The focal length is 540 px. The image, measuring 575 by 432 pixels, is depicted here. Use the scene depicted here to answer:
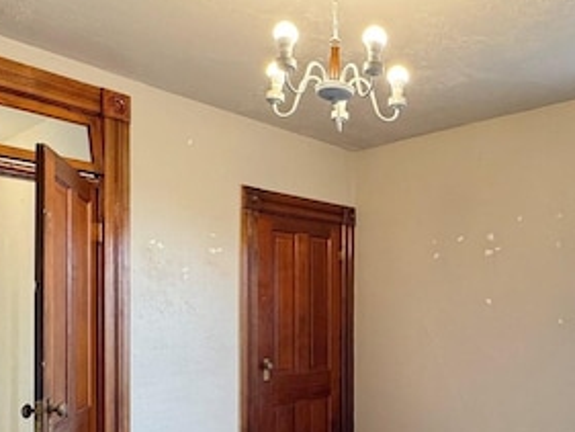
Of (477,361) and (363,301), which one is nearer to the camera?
(477,361)

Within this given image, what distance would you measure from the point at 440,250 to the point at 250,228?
1.33 metres

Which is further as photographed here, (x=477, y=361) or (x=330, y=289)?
(x=330, y=289)

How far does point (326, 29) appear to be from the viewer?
2.64 m

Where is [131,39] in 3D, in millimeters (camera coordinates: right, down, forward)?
(-677, -782, 2928)

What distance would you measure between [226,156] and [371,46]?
2.03 meters

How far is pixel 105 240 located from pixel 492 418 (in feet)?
8.45

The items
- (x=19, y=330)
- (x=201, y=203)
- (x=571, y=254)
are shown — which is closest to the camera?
(x=571, y=254)

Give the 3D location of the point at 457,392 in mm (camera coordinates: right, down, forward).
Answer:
(1197, 1238, 3493)

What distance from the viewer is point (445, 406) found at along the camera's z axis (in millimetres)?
3547

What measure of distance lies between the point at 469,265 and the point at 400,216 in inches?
28.8

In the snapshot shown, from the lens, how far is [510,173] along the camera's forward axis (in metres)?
3.42

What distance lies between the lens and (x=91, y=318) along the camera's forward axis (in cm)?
300

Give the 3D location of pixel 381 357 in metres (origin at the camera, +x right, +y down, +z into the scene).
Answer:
(0.75, 1.12, 4.06)

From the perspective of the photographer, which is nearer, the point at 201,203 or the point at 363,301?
the point at 201,203

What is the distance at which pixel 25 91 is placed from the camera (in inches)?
120

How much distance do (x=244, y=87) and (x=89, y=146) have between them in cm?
89

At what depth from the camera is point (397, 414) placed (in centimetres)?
385

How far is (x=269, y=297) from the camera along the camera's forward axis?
12.5ft

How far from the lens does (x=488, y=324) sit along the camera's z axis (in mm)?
3386

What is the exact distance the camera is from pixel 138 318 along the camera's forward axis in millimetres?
3198

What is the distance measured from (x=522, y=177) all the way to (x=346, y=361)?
196 centimetres

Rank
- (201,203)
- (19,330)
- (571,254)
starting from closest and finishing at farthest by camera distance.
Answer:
(571,254) < (201,203) < (19,330)
